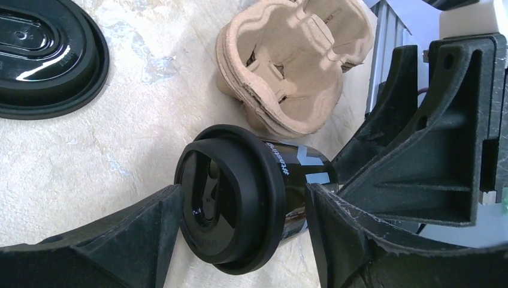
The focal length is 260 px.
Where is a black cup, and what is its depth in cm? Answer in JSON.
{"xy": [244, 174], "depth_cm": 12.7}
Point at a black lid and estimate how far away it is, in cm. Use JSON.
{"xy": [53, 46], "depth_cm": 14.8}
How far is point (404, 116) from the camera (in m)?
0.193
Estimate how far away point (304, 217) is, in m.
0.150
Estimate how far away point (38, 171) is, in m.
0.146
